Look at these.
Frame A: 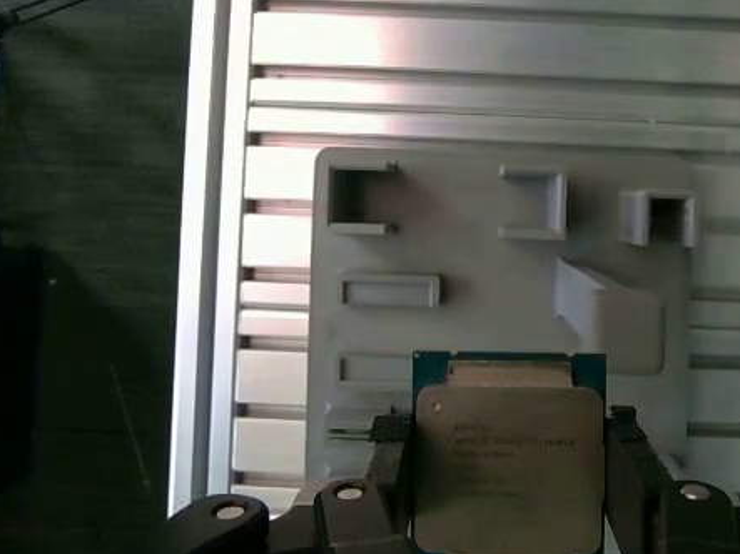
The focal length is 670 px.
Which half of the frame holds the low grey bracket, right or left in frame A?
right
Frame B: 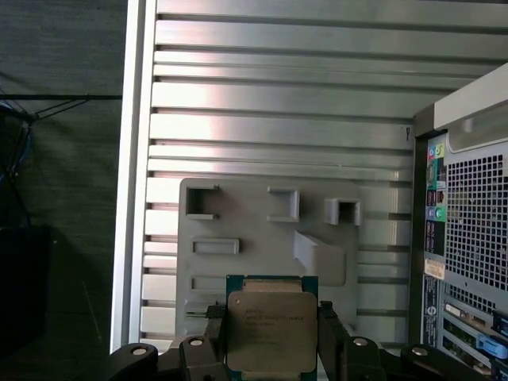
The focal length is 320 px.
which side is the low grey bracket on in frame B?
right
